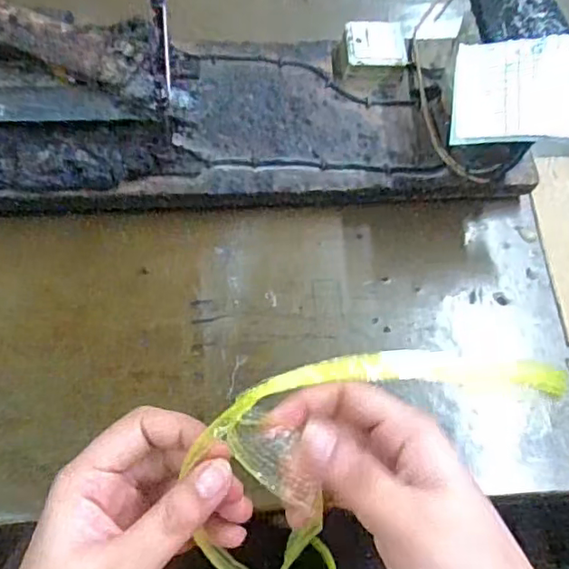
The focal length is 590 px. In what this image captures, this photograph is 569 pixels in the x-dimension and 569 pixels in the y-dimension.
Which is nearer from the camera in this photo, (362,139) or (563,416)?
(563,416)

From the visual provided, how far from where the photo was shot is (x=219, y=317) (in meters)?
0.413

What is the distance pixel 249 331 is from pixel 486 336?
0.165 meters

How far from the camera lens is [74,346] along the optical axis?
39.7 centimetres

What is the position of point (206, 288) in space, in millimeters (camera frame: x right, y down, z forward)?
(-55, 3, 421)

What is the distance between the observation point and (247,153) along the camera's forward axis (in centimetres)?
43.9

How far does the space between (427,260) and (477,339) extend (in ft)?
0.230

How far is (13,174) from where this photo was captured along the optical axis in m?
0.410

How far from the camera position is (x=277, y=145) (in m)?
0.445

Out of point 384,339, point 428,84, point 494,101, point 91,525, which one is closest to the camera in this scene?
point 91,525

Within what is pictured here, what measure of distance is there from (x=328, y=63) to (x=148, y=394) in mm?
294

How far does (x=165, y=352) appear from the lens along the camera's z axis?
1.316ft

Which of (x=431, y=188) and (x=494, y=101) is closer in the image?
(x=494, y=101)

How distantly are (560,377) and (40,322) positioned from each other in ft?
1.168

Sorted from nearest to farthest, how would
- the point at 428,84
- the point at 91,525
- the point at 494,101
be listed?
the point at 91,525
the point at 494,101
the point at 428,84

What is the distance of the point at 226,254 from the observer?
1.421ft

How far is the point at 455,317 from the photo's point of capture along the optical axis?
421 mm

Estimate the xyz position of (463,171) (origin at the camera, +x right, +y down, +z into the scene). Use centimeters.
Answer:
(13.4, -8.4, 44.3)

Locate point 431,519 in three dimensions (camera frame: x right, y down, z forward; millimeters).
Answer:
(54, 87, 220)

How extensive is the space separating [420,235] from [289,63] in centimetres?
17.4

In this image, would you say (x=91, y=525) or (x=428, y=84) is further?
(x=428, y=84)

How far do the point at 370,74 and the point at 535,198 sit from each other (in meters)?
0.161

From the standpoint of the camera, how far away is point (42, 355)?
39.3cm
